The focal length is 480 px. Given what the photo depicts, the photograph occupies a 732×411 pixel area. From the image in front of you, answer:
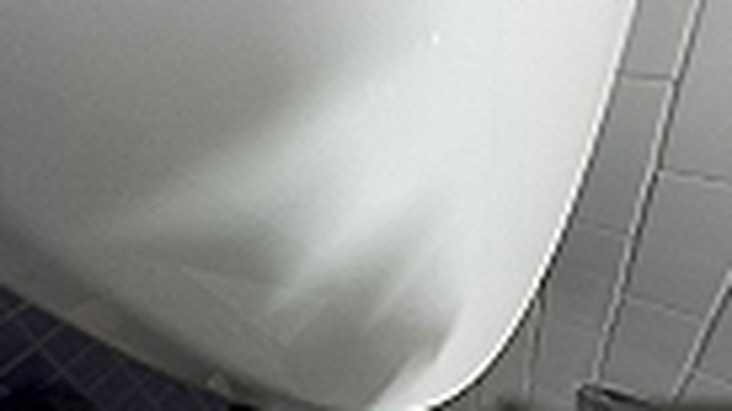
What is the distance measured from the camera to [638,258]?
47.2cm

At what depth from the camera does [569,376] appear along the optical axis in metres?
0.632

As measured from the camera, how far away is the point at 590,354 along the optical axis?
0.586m

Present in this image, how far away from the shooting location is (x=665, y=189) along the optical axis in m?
0.421

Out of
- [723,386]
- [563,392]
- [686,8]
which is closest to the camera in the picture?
[686,8]

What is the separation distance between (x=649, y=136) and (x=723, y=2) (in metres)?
0.107

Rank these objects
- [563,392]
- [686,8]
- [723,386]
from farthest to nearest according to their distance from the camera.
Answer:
[563,392] > [723,386] > [686,8]

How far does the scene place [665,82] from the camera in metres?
0.379

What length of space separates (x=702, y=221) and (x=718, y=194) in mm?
29

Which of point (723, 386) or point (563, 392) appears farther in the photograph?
point (563, 392)

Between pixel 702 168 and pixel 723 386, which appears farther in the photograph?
pixel 723 386

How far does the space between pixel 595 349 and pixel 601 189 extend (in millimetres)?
228

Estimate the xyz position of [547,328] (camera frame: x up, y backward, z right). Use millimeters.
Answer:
(-155, -605, 227)

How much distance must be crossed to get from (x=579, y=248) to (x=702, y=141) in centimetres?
15.9

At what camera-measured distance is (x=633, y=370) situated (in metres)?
0.558

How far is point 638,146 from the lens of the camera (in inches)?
16.36

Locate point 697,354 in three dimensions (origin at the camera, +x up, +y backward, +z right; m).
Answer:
(-0.153, -0.495, 0.337)

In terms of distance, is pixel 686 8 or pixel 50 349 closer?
pixel 686 8

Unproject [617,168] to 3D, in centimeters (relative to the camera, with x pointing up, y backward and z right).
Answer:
(3.3, -43.6, 22.3)

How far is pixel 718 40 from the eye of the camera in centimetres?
34.6

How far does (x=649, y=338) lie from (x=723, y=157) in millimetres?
228

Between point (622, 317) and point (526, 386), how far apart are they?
0.236 metres

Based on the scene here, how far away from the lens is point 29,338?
0.499 m
